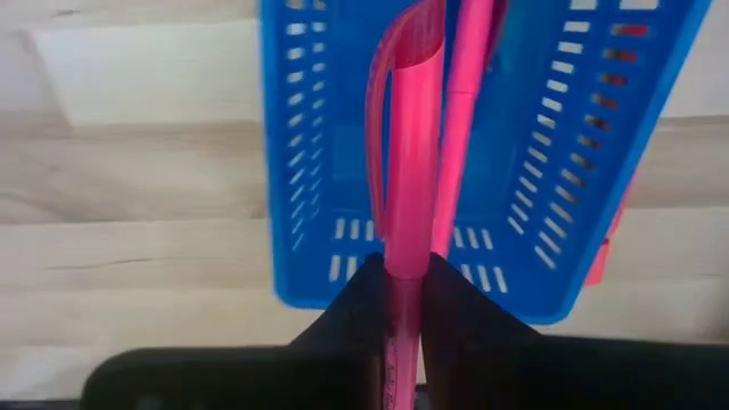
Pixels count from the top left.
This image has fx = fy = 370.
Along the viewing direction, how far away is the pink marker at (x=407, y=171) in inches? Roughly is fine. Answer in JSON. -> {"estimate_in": 3}
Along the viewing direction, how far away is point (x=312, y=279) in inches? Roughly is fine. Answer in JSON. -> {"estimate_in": 6}
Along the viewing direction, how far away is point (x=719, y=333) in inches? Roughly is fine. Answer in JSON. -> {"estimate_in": 8}
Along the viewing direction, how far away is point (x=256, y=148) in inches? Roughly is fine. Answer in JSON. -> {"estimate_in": 7}
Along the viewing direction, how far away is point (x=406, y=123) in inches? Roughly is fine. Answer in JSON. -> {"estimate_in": 3}
